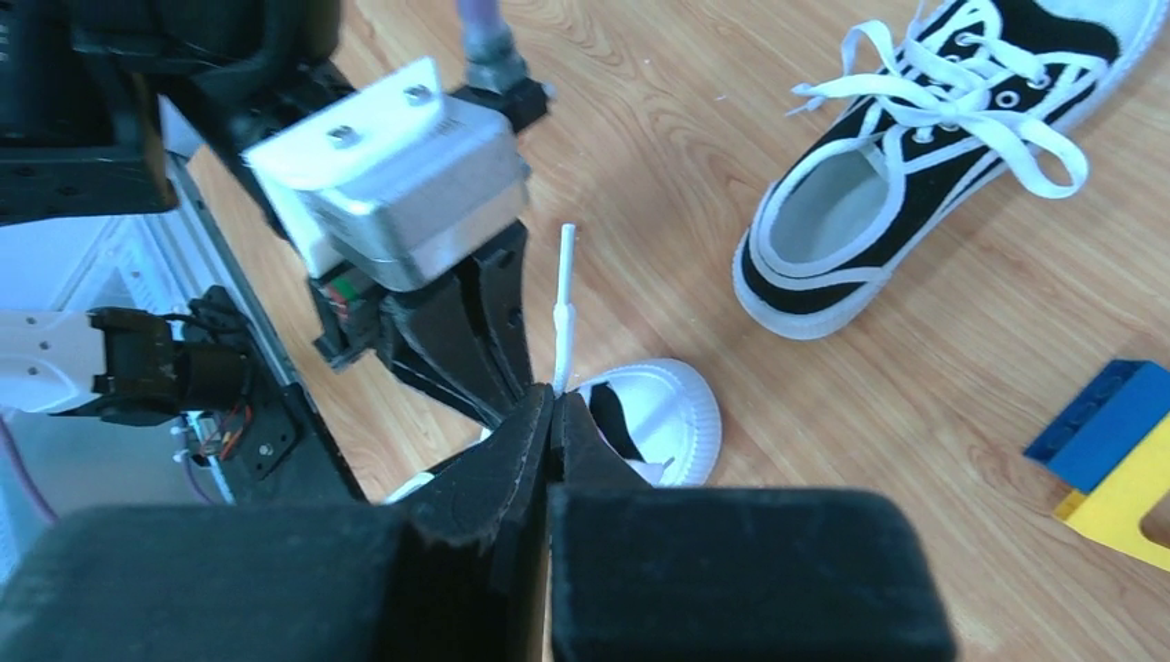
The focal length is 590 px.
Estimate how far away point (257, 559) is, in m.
0.032
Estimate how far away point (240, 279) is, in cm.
58.9
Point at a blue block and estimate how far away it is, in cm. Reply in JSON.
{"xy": [1119, 407], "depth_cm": 26.4}
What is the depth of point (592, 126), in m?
0.434
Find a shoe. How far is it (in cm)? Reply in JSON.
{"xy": [1005, 68], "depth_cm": 28.4}
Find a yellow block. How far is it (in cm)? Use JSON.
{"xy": [1103, 513], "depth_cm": 26.5}
